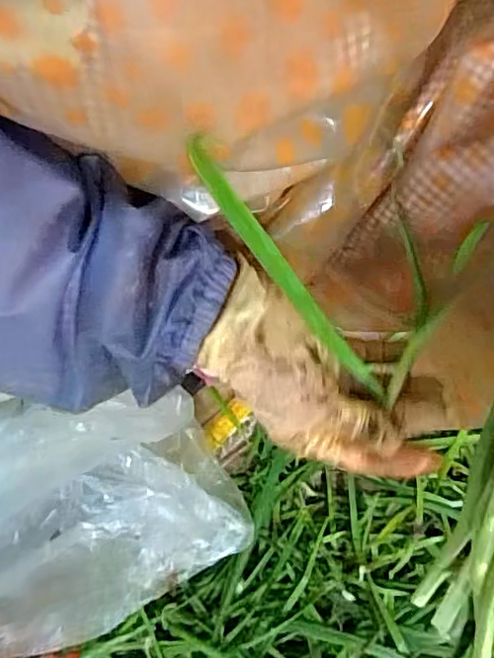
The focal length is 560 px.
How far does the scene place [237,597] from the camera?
0.589 metres

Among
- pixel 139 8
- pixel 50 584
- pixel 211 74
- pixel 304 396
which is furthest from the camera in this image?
pixel 50 584

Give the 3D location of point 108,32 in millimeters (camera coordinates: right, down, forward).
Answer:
(-44, -96, 172)

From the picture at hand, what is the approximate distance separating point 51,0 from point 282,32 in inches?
3.14

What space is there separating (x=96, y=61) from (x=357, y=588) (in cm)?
55.6

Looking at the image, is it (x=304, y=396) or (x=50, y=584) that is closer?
(x=304, y=396)

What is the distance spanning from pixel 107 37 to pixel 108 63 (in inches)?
0.44

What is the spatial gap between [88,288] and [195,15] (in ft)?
0.448

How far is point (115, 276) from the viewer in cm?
26.3

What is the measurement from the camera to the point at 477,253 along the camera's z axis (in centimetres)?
30.1

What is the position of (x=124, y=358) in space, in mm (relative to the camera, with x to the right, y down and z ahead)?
(-54, 11, 263)

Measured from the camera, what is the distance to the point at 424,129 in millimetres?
305

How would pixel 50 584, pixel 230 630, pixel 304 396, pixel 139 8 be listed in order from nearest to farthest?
pixel 139 8 → pixel 304 396 → pixel 50 584 → pixel 230 630

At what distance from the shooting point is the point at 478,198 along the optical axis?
0.976 feet

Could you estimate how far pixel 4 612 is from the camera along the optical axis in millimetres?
420

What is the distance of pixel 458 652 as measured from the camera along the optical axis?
570mm

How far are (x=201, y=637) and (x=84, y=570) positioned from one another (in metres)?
0.175

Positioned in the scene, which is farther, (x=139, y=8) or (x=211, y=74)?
(x=211, y=74)

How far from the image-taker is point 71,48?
0.588 ft

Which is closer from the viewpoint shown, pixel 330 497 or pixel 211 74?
pixel 211 74

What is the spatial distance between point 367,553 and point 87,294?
453 mm

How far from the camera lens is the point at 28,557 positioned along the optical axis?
41.2 centimetres

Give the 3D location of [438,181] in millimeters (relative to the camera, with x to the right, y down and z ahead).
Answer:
(111, -87, 306)
